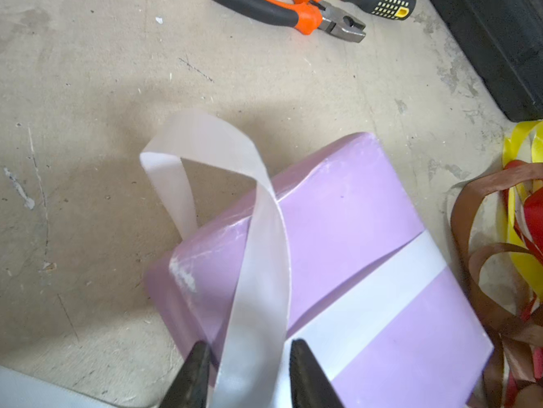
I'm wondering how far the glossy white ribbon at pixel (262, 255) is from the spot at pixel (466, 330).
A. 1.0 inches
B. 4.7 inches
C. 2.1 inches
B. 4.7 inches
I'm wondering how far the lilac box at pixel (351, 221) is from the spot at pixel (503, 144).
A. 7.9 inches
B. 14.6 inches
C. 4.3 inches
B. 14.6 inches
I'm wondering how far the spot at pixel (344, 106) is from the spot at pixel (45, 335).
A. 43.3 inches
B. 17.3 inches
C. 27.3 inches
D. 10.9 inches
D. 10.9 inches
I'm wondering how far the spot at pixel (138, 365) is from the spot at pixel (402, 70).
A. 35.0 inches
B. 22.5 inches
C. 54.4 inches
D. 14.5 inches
D. 14.5 inches
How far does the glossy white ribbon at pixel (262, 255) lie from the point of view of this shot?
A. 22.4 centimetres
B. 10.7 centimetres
B. 10.7 centimetres
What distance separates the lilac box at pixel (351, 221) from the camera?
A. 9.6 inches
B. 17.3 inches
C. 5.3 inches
C. 5.3 inches
